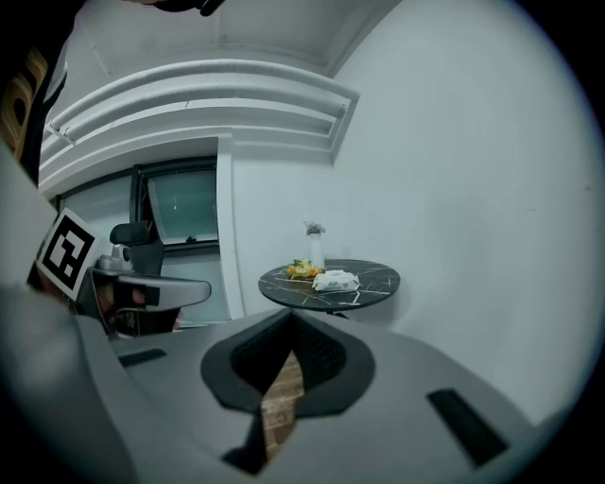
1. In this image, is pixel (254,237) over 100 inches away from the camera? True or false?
false
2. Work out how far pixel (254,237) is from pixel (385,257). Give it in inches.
37.9 inches
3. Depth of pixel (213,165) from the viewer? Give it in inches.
47.1 inches
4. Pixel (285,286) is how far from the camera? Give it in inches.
26.6 inches
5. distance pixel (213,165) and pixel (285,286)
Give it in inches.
52.9 inches
